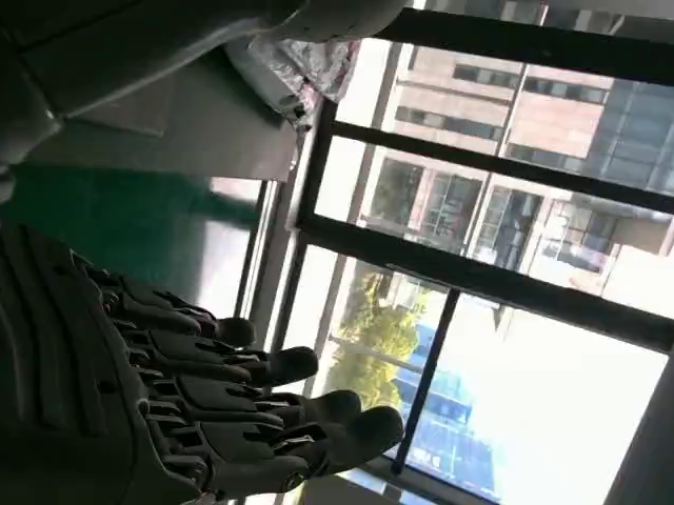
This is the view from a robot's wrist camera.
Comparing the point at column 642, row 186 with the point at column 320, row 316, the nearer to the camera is the point at column 642, row 186.
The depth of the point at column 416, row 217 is 2.55 metres.
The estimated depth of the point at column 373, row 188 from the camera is 2.61 metres.
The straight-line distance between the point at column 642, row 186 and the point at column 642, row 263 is 0.36 metres.
